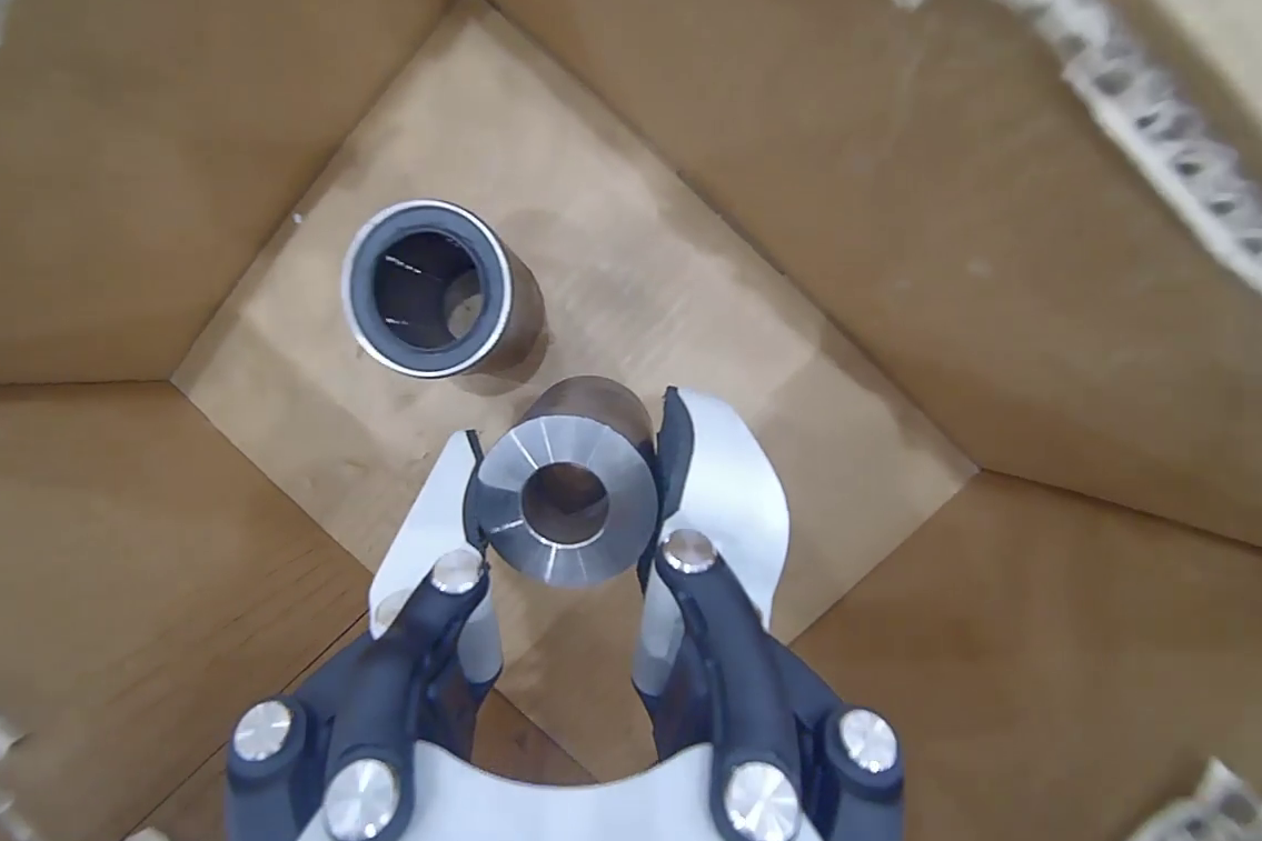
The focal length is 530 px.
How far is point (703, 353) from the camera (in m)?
0.217
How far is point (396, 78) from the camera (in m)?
0.214
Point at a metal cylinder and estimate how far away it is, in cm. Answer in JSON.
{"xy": [438, 300], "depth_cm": 21.1}
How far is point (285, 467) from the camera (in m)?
0.239
